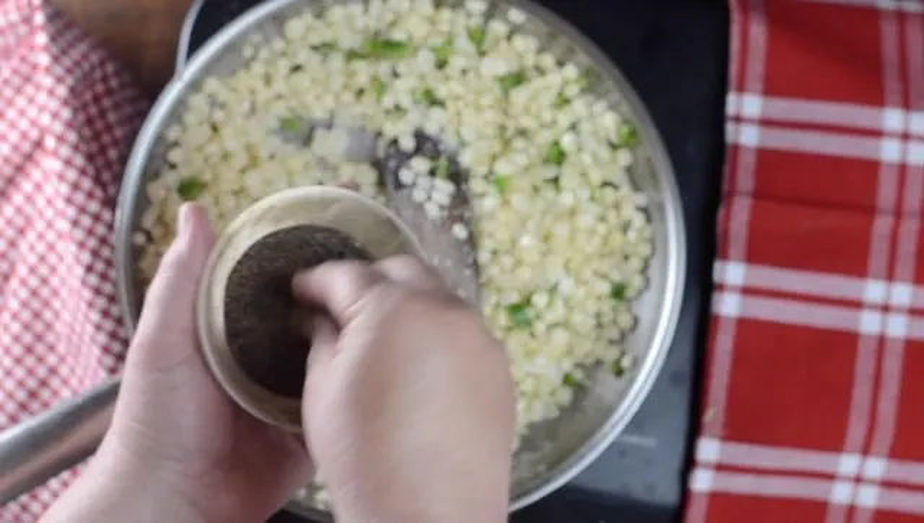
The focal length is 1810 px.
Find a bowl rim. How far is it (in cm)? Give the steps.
Location: (214, 289)
Opposite edges: (225, 390), (315, 185)
Size in pixels = √((315 − 225)² + (390 − 185)²) = 224 px
True size ≈ 7.3 cm
Distance = focal length × true size / size in pixels = 1810 × 7.3 / 224 = 59.0 cm
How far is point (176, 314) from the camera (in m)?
0.58
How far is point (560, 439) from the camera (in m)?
0.73
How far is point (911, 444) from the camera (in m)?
0.75
